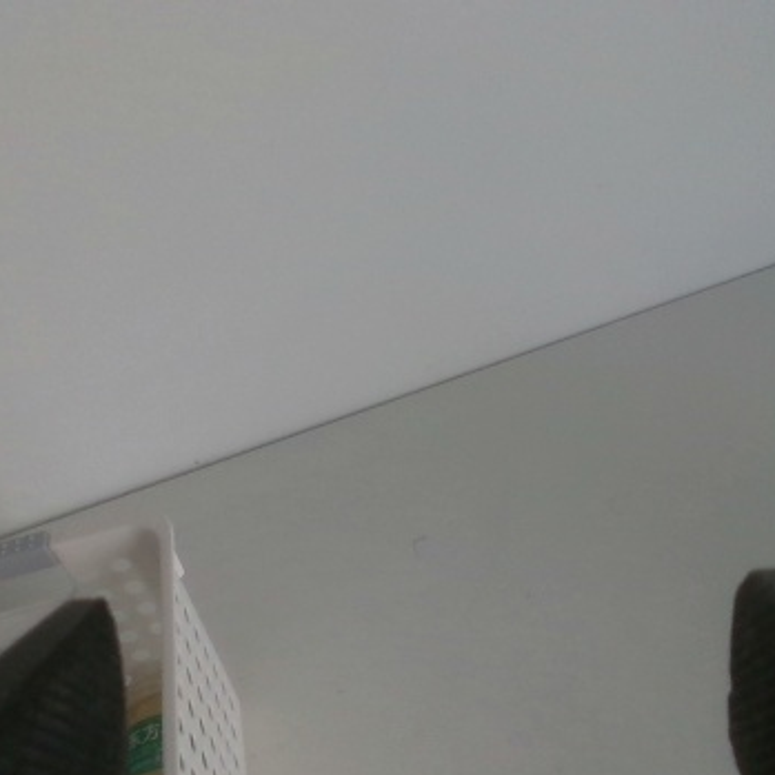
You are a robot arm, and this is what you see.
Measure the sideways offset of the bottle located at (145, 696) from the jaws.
left by 13.6 cm
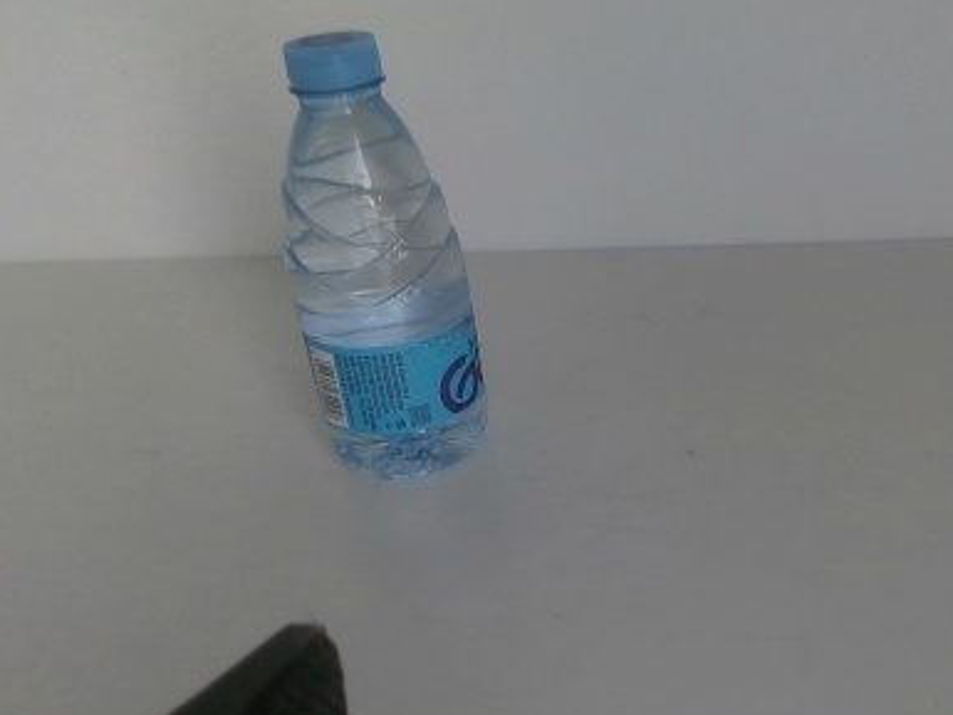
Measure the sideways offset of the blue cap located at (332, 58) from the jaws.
left by 10.2 cm
